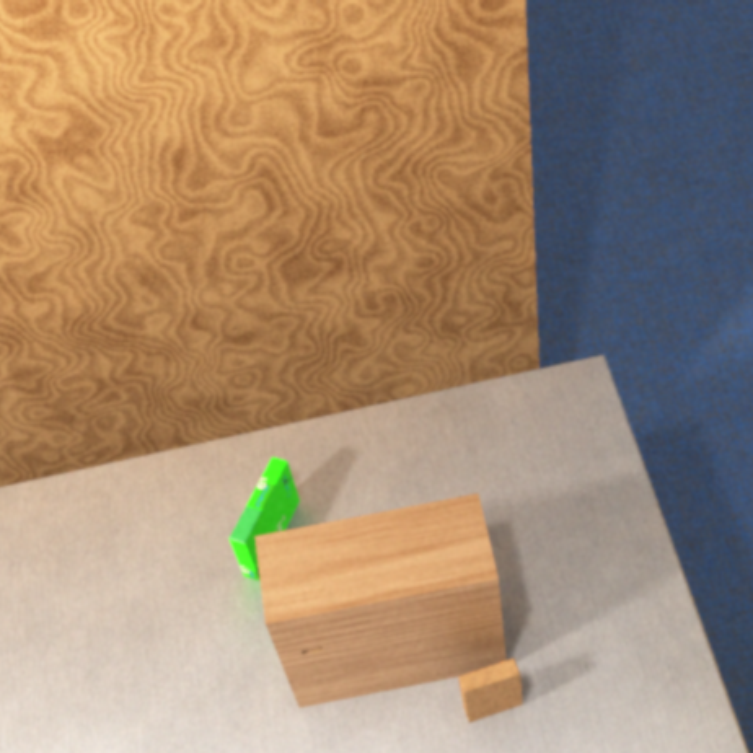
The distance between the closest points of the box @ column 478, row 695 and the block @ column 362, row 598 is 0.7in.
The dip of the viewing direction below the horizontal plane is 52°.
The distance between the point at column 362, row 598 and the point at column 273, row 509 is 6.9in.
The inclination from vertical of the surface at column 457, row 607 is 0°.
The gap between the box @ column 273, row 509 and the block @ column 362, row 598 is 1.8in.
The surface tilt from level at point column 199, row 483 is 0°.
